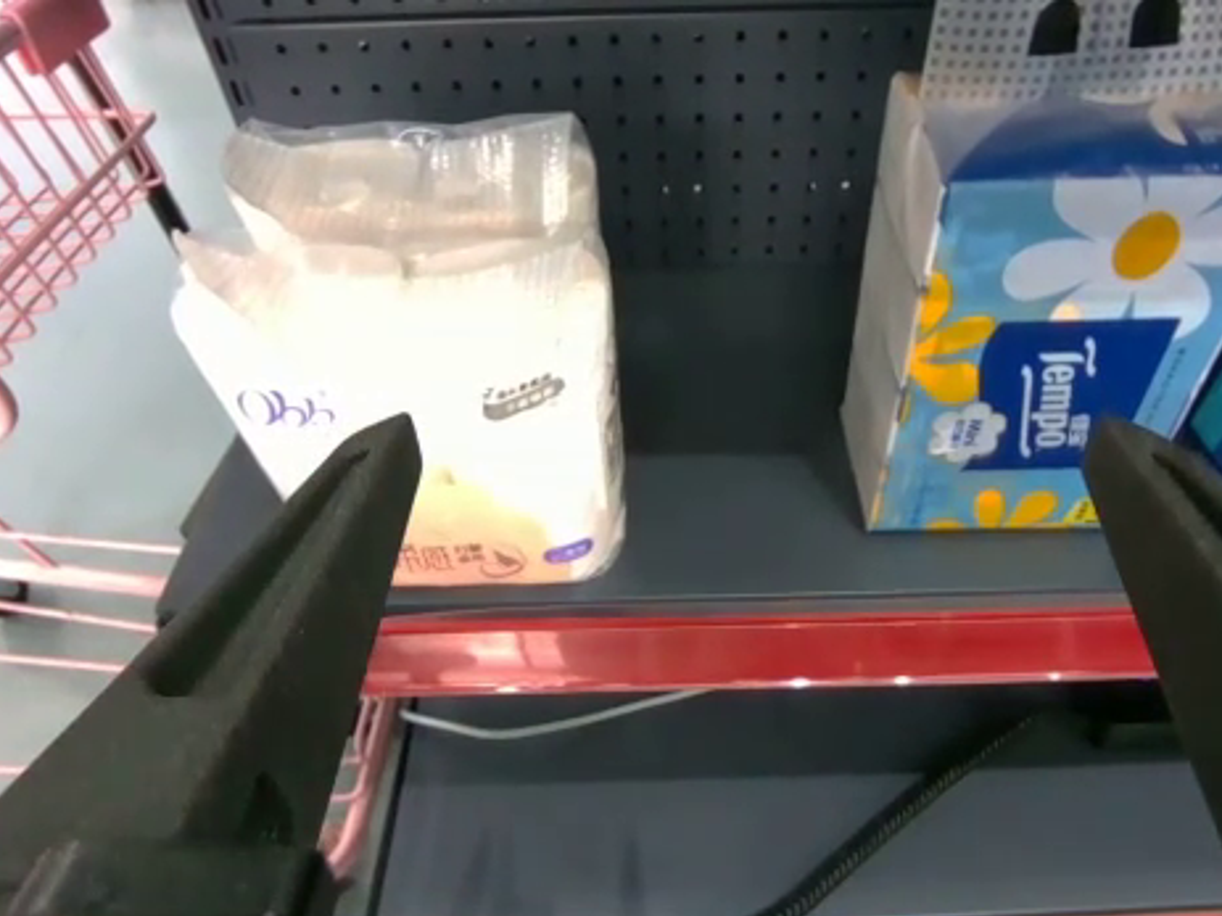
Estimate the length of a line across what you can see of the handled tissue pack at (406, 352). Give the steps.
Physical size ≈ 15.7 cm
Opposite edges: (197, 359), (611, 347)
Size in the image = √((611 - 197)² + (359 - 347)²) = 414 px
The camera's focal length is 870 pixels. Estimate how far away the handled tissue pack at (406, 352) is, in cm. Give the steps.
Depth = focal length · physical size / size in the image = 870 · 15.7 / 414 = 33.0 cm
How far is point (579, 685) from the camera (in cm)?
42.5
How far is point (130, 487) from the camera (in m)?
1.103
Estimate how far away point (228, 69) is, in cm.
51.8
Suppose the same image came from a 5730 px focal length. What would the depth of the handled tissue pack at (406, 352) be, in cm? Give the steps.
Depth = focal length · physical size / size in the image = 5730 · 15.7 / 414 = 217.3 cm
